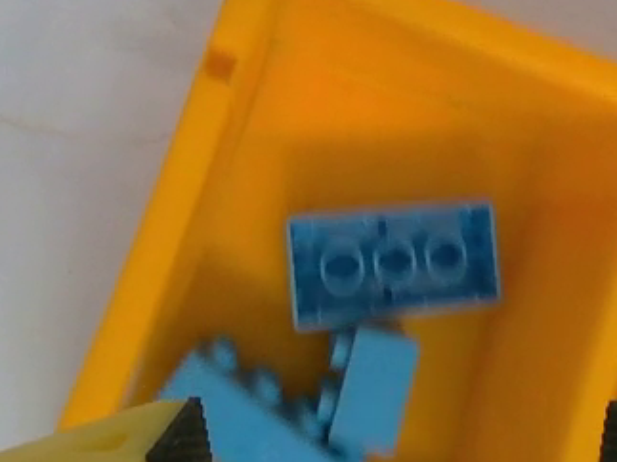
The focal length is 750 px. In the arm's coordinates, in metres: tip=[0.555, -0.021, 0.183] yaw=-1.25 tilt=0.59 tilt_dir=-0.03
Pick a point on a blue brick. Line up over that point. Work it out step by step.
Blue brick: at (417, 258)
Going straight down, the gripper lands at: (303, 320)
Error right in the picture ~ 0.034 m
Error up in the picture ~ 0.017 m
Picture right, in the arm's axes = (cos(yaw), sin(yaw)) = (cos(-1.25), sin(-1.25)) = (0.315, -0.949)
Picture up, in the arm's axes = (-sin(yaw), cos(yaw)) = (0.949, 0.315)
Move = error right * picture right + error up * picture up = 0.034 * (0.315, -0.949) + 0.017 * (0.949, 0.315) = (0.027, -0.027) m
Target = tip + move = (0.555, -0.021) + (0.027, -0.027) = (0.582, -0.048) m
Distance to move = sqrt(0.027**2 + (-0.027)**2) = 0.038 m
Lined up to begin with (within 0.02 m)? 0.038 >= 0.02, so no
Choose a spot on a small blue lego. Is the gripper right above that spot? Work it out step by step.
Small blue lego: at (375, 359)
Going straight down, the gripper lands at: (303, 320)
Error right in the picture ~ 0.018 m
Error up in the picture ~ -0.010 m
Picture right, in the arm's axes = (cos(yaw), sin(yaw)) = (cos(-1.25), sin(-1.25)) = (0.315, -0.949)
Picture up, in the arm's axes = (-sin(yaw), cos(yaw)) = (0.949, 0.315)
Move = error right * picture right + error up * picture up = 0.018 * (0.315, -0.949) + (-0.010) * (0.949, 0.315) = (-0.004, -0.020) m
Target = tip + move = (0.555, -0.021) + (-0.004, -0.020) = (0.551, -0.041) m
Distance to move = sqrt((-0.004)**2 + (-0.020)**2) = 0.02040 m
Lined up (within 0.02 m)? 0.02040 >= 0.02, so no
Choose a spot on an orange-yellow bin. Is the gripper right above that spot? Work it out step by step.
Orange-yellow bin: at (354, 90)
Going straight down, the gripper lands at: (303, 320)
Error right in the picture ~ 0.018 m
Error up in the picture ~ 0.072 m
Picture right, in the arm's axes = (cos(yaw), sin(yaw)) = (cos(-1.25), sin(-1.25)) = (0.315, -0.949)
Picture up, in the arm's axes = (-sin(yaw), cos(yaw)) = (0.949, 0.315)
Move = error right * picture right + error up * picture up = 0.018 * (0.315, -0.949) + 0.072 * (0.949, 0.315) = (0.074, 0.006) m
Target = tip + move = (0.555, -0.021) + (0.074, 0.006) = (0.629, -0.015) m
Distance to move = sqrt(0.074**2 + 0.006**2) = 0.074 m
Lined up (within 0.02 m)? 0.074 >= 0.02, so no
